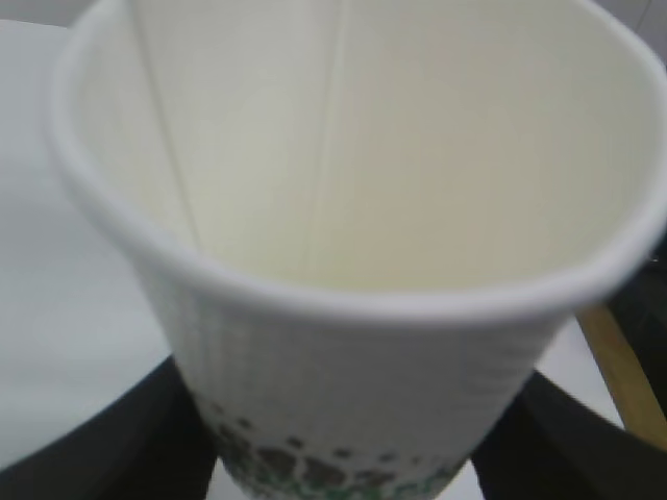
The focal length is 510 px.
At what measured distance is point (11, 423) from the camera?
0.680 ft

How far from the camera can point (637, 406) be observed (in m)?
0.254

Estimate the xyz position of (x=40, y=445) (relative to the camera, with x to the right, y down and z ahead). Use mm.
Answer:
(-115, 83, 202)

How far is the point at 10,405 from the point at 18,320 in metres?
0.047

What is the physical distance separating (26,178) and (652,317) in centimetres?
37.0

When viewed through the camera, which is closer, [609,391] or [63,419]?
[63,419]

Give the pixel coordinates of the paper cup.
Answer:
(354,208)

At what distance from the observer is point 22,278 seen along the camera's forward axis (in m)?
0.265

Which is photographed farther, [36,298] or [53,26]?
[53,26]

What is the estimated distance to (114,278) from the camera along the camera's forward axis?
27.3cm

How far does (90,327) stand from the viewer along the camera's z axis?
0.812 feet

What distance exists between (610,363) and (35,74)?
0.475m

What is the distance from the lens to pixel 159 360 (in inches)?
9.38

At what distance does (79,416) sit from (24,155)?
0.695 feet

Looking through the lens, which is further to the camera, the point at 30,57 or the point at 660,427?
the point at 30,57

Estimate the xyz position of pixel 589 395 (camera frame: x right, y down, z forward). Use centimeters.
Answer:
(12.8, 8.1, 26.0)

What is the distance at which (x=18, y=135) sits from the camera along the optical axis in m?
0.364

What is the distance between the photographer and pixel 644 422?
0.247 meters
